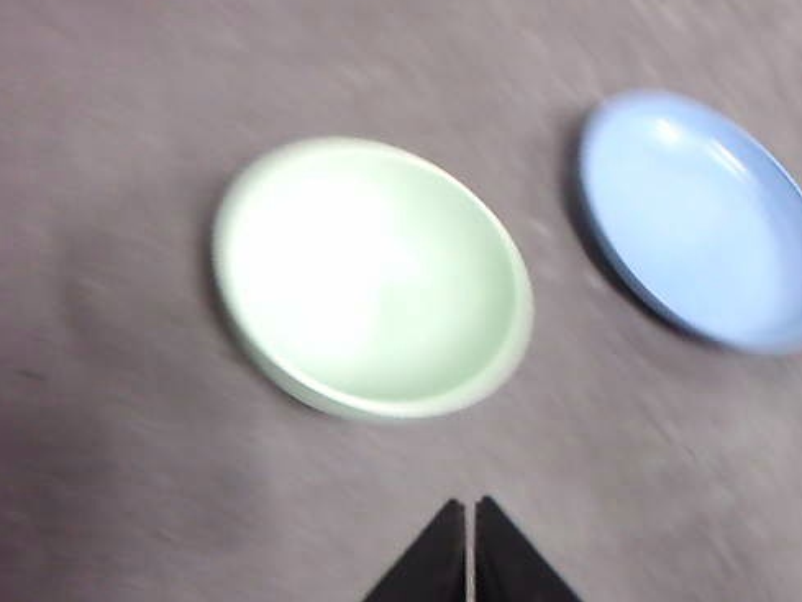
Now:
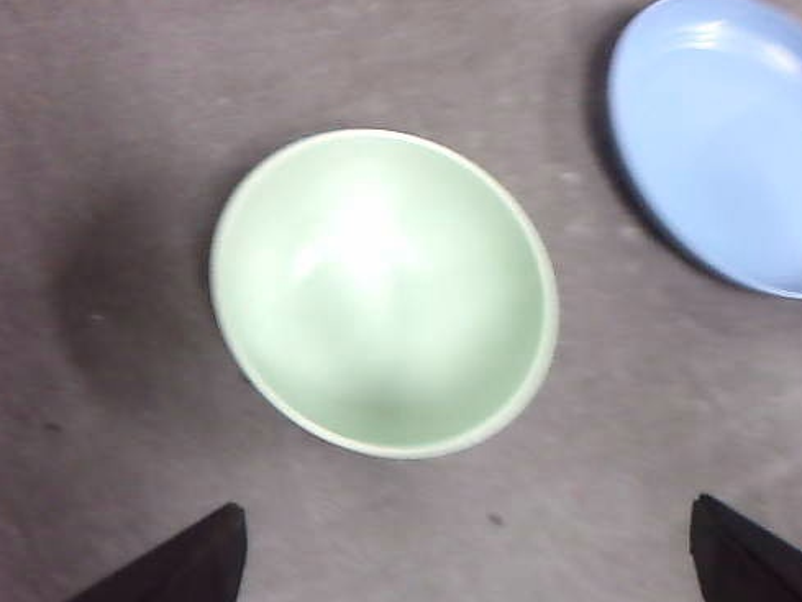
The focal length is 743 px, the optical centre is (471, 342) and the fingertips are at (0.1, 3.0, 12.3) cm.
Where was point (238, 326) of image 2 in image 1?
[237, 286]
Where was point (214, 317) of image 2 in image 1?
[213, 288]
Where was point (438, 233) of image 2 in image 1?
[430, 250]
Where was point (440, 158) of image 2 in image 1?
[441, 183]
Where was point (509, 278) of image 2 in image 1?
[489, 290]
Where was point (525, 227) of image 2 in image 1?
[510, 248]
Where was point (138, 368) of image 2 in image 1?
[129, 333]
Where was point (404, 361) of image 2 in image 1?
[384, 351]
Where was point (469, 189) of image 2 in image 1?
[465, 213]
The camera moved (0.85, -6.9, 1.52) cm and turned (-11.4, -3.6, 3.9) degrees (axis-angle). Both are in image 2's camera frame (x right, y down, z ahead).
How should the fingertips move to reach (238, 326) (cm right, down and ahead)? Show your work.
Match in image 1: (237, 286)
Lens distortion: small
Corrected for the turn = (237, 286) rotated by (11.4, 3.6, -3.9) degrees = (272, 151)
Parallax in y = 151 - 326 = -175 px
Pixels from centre = 151 - 342 = -191 px
Depth = (focal length × move down - pixels from centre × move ahead) / parallax = (743 × (-6.9) - (-191) × 1.52) / (-175) = (-5126.7 - (-290.32)) / (-175) = -4836.38 / (-175) = 27.6 cm
Right of the camera = (x - centre x) × depth / focal length = (238 - 471) × 27.6 / 743 = -8.7 cm
Down from the camera = (y - centre y) × depth / focal length = (326 - 342) × 27.6 / 743 = -0.6 cm
Offset = (right, down, depth) - fingertips = (-8.7, -0.6, 27.6) - (0.1, 3.0, 12.3) = (-8.8, -3.6, 15.3) cm
Between the fingers? no
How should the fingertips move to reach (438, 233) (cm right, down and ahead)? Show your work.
Match in image 1: (430, 250)
Lens distortion: small
Corrected for the turn = (430, 250) rotated by (11.4, 3.6, -3.9) degrees = (464, 96)
Parallax in y = 96 - 233 = -137 px
Pixels from centre = 96 - 342 = -246 px
Depth = (focal length × move down - pixels from centre × move ahead) / parallax = (743 × (-6.9) - (-246) × 1.52) / (-137) = (-5126.7 - (-373.92)) / (-137) = -4752.78 / (-137) = 34.7 cm
Right of the camera = (x - centre x) × depth / focal length = (438 - 471) × 34.7 / 743 = -1.5 cm
Down from the camera = (y - centre y) × depth / focal length = (233 - 342) × 34.7 / 743 = -5.1 cm
Offset = (right, down, depth) - fingertips = (-1.5, -5.1, 34.7) - (0.1, 3.0, 12.3) = (-1.6, -8.1, 22.4) cm
Between the fingers? no
